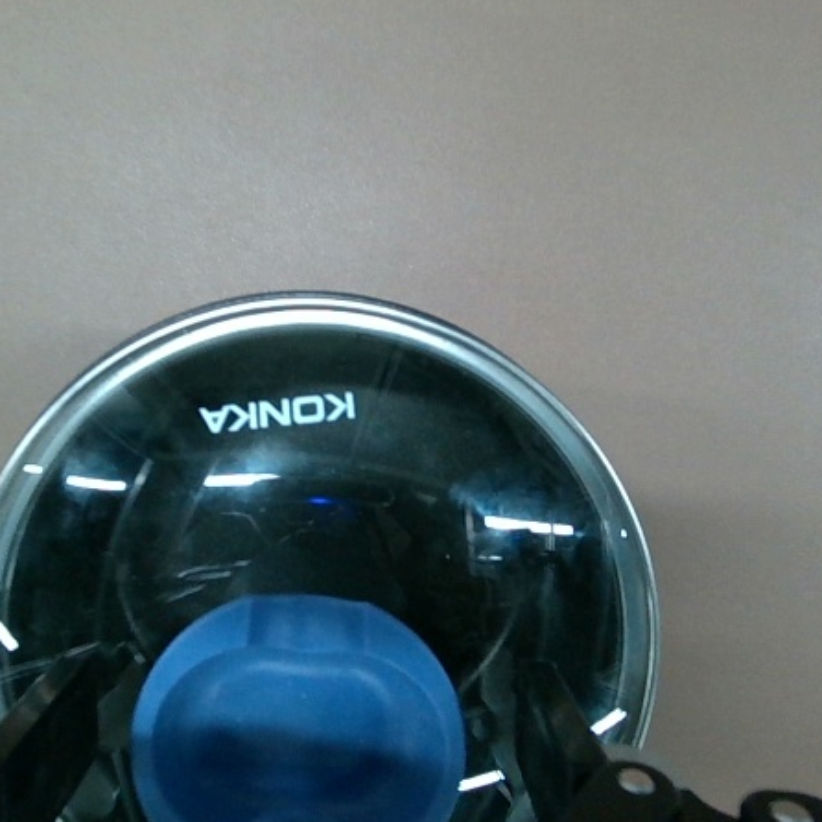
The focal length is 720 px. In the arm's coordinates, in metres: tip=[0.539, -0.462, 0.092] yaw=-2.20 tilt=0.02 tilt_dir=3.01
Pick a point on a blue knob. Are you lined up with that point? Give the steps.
Blue knob: at (297, 714)
Where the gripper would land: (309, 674)
Offset right in the image ≈ 0.001 m
Offset up in the image ≈ 0.009 m, after correcting for the viewing angle (in raw pixels, the point is below the landing spot)
Image right, in the arm's axes = (cos(yaw), sin(yaw)) = (cos(-2.20), sin(-2.20)) = (-0.589, -0.808)
Image up, in the arm's axes = (-sin(yaw), cos(yaw)) = (0.808, -0.589)
Move = offset right × image right + offset up × image up = 0.001 × (-0.589, -0.808) + 0.009 × (0.808, -0.589) = (0.007, -0.006) m
Target = tip + move = (0.539, -0.462) + (0.007, -0.006) = (0.546, -0.468) m
Length of the move = √(0.007² + (-0.006)²) = 0.009 m
Lined up (within 0.02 m)? 0.009 < 0.02, so yes
